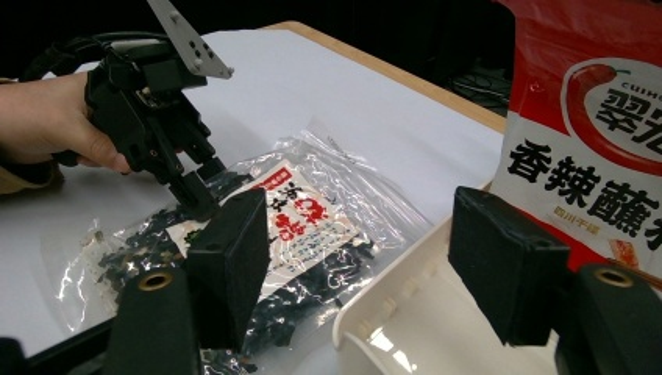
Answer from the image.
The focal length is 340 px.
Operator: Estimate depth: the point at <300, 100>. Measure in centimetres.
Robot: 46.0 cm.
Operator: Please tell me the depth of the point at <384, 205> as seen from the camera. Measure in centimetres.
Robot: It's roughly 32.8 cm from the lens.
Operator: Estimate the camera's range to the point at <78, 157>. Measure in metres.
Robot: 0.280 m, roughly.
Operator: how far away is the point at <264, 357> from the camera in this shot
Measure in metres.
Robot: It's 0.213 m away.
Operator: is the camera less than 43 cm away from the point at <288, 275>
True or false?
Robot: true
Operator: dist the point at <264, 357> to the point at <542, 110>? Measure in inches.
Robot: My estimate is 9.4 in.
